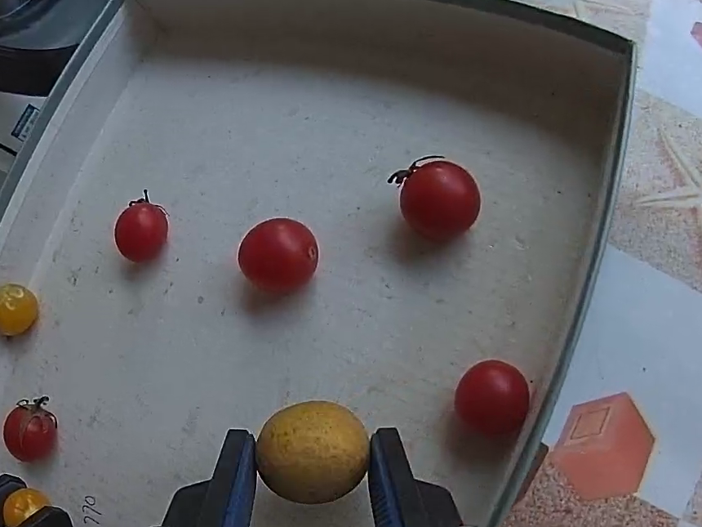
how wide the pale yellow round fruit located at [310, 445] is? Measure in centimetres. 2.6 cm
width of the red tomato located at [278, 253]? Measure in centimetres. 2.3 cm
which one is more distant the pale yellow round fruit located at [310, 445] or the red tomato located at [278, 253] the red tomato
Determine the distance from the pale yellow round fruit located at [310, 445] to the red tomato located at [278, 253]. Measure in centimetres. 5.7 cm
